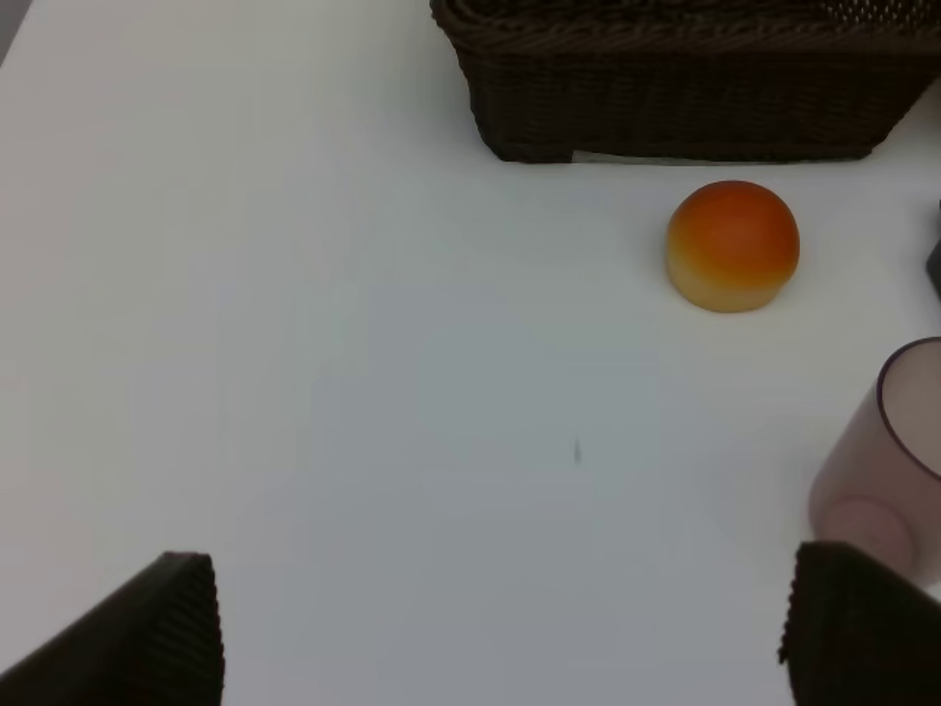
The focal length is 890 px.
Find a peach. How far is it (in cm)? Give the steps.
Location: (734, 244)
Edge pixels: (666, 247), (799, 247)
Apparent size = 799 − 666 = 133 px
True size ≈ 6.5 cm
Distance = focal length × true size ÷ apparent size = 890 × 6.5 ÷ 133 = 43.5 cm
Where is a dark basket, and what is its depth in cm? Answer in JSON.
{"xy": [691, 103], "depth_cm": 47.6}
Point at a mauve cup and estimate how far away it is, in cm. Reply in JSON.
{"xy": [890, 449], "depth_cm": 30.7}
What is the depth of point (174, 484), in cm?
40.4
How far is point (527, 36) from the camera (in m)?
0.43
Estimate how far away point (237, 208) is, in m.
0.51
